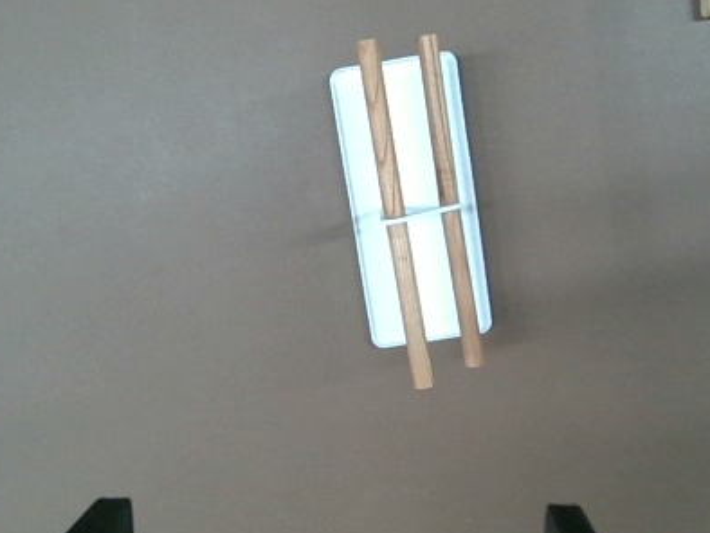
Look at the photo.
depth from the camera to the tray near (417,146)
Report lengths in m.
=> Roughly 0.574 m from the viewpoint.
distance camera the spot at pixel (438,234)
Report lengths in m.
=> 0.552 m.
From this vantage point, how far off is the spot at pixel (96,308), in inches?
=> It's about 24.7 in away.
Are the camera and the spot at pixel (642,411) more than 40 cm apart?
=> Yes.
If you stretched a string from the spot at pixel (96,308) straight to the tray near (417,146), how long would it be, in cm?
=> It comes to 31.6 cm.
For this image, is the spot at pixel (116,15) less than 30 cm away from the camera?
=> No.
